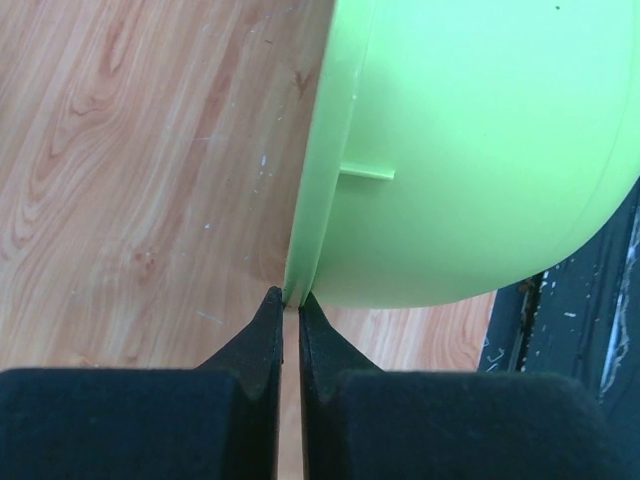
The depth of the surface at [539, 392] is 3.4 cm.
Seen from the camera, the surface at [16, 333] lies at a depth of 31.0 cm.
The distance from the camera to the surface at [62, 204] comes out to 32.8 cm.
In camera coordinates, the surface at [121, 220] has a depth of 33.1 cm.
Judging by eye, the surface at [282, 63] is 36.5 cm from the camera.
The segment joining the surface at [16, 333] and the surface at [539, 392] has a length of 37.5 cm.
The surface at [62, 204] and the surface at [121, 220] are 4.9 cm apart.
